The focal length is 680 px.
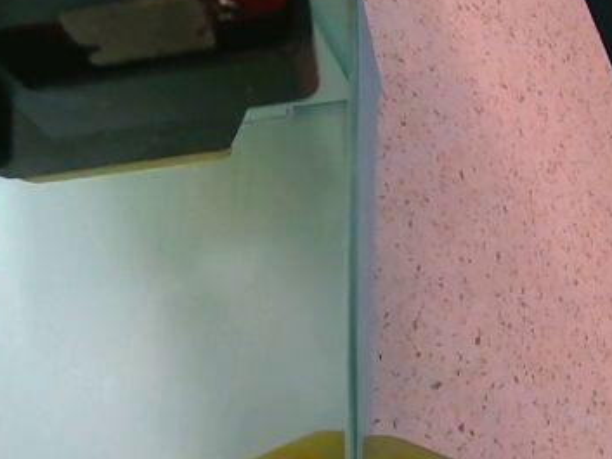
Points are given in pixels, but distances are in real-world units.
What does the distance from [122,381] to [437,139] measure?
0.555ft

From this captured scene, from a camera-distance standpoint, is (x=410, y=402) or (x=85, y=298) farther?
(x=410, y=402)

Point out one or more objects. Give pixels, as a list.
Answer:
- paper box [169,349]

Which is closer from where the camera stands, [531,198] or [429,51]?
[429,51]

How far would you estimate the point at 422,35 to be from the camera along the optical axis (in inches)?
11.74

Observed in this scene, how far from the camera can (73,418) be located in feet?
0.597

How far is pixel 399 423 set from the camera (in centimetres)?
24.2

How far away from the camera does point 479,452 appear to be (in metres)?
0.263

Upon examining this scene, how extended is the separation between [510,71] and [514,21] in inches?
1.29

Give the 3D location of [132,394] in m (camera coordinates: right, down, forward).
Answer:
(-0.045, 0.043, 0.182)

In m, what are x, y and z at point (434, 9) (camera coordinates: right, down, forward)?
(0.059, -0.101, 0.308)

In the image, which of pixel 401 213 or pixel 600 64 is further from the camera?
pixel 600 64

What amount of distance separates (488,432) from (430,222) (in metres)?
0.087

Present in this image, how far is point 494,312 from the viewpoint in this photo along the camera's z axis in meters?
0.287

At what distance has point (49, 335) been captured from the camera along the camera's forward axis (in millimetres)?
188

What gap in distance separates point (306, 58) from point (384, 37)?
239 mm

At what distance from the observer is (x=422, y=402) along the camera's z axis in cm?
25.1

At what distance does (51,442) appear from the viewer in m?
0.181
